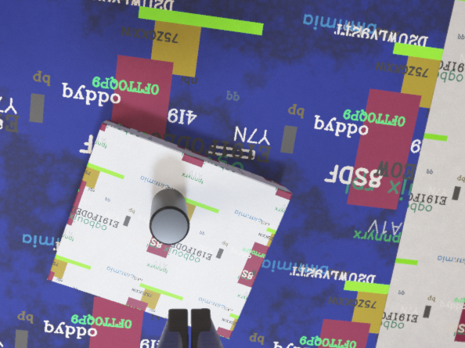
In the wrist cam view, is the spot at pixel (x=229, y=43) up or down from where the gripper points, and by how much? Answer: Seen from the wrist camera, the spot at pixel (x=229, y=43) sits off the gripper axis vertically, at 0.05 meters up.
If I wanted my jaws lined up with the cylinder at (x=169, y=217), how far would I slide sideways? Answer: In the left-right direction, the cylinder at (x=169, y=217) is displaced from the claw by 0.01 meters left.
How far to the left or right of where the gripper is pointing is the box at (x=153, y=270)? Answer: Lining my fingers up with the box at (x=153, y=270) takes a sideways move of 0.02 meters left.
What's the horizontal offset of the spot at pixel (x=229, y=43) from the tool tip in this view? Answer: The side offset from the fingertips to the spot at pixel (x=229, y=43) works out to 0.03 meters right.
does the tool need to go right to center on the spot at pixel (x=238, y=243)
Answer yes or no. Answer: yes
